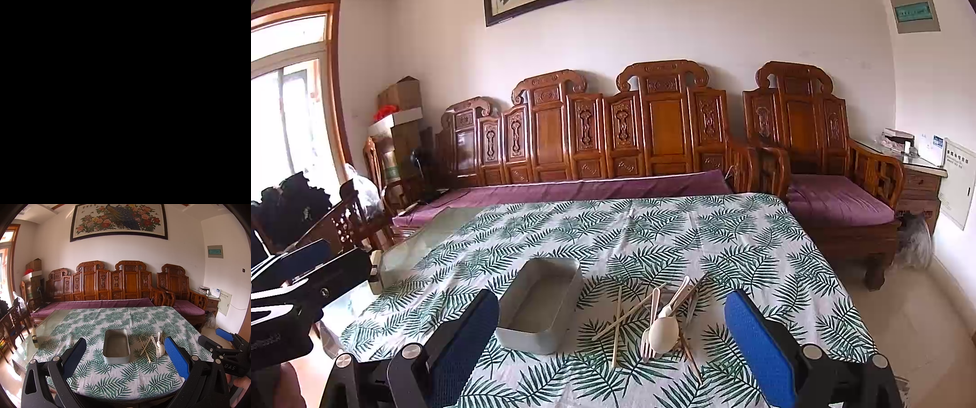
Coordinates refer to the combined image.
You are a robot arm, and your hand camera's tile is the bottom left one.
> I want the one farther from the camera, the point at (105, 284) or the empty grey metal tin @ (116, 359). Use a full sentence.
Seen from the camera, of the point at (105, 284) and the empty grey metal tin @ (116, 359) the further one is the point at (105, 284).
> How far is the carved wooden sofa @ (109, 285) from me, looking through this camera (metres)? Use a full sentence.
In camera coordinates, the carved wooden sofa @ (109, 285) has a depth of 1.548 m.
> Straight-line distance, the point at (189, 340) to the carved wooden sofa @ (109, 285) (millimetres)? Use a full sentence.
The actual distance between the point at (189, 340) and the carved wooden sofa @ (109, 285) is close to 1379 mm.
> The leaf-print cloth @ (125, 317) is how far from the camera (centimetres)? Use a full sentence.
The camera is separated from the leaf-print cloth @ (125, 317) by 80.4 cm.
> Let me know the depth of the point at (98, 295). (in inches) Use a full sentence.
Along the camera's viewing axis, the point at (98, 295) is 61.9 in out.
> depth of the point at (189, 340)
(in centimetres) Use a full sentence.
The estimated depth of the point at (189, 340) from the camera is 50.8 cm.
